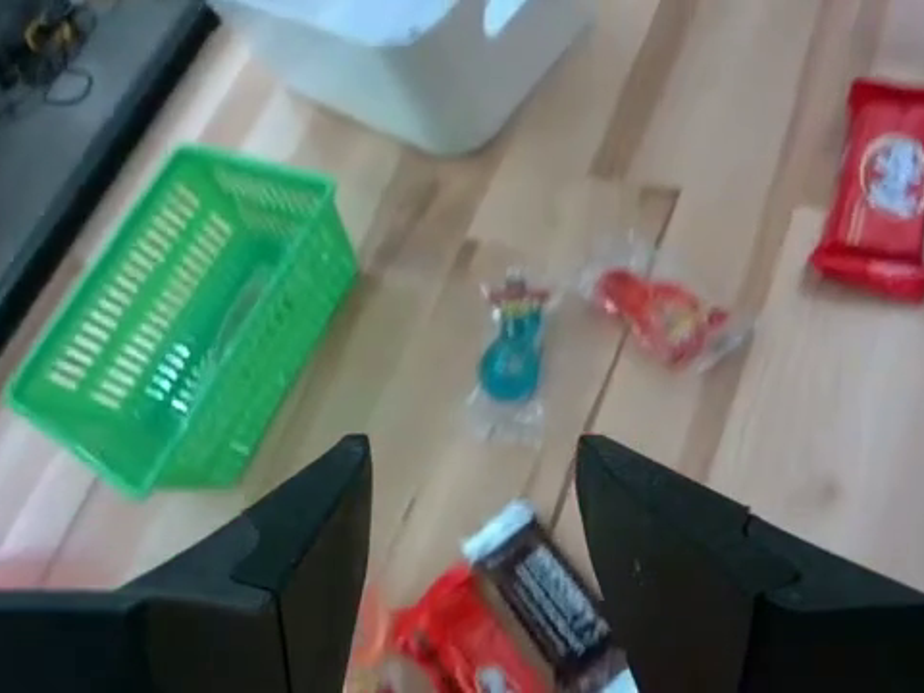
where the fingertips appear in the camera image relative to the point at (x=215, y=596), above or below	Above
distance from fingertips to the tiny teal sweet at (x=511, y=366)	15.1 cm
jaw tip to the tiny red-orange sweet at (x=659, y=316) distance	16.0 cm
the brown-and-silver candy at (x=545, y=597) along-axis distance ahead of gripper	7.5 cm
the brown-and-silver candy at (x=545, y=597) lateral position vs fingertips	Right 3.3 cm
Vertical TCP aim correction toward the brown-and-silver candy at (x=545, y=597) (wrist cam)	Down
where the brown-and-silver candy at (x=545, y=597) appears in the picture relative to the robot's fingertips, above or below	Below
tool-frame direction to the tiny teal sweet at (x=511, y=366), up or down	Down
